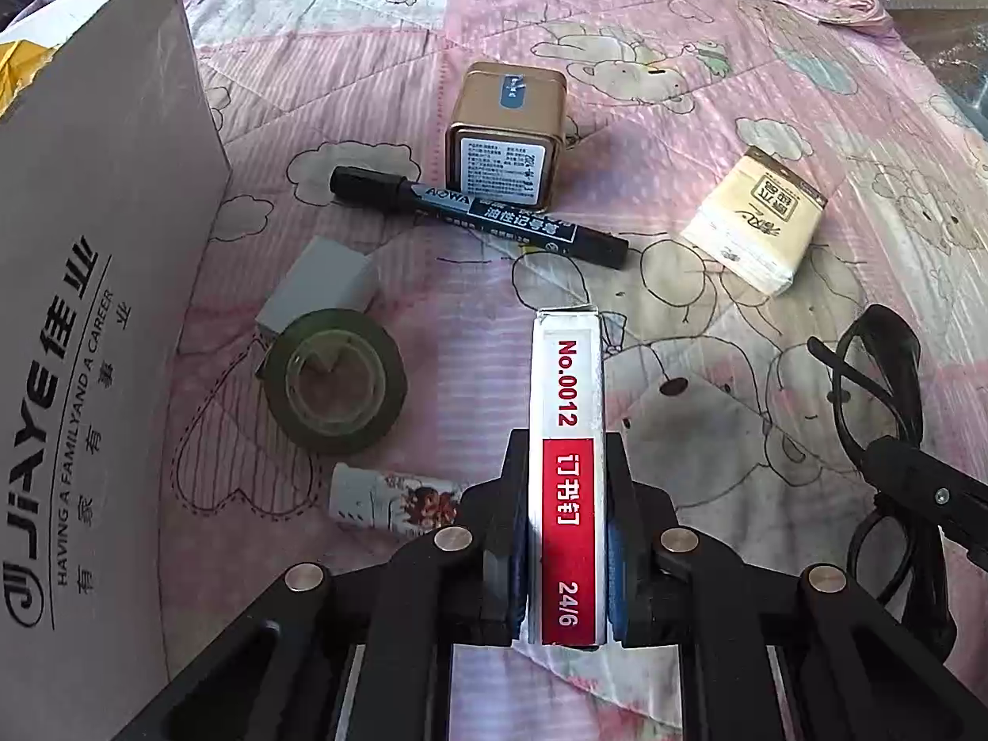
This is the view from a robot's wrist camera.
1. Relative to the tape roll, is steering to the left a move toward or away from it?
Toward.
2. Which edge of the photo, left or right, is the tape roll nearer to?
Left.
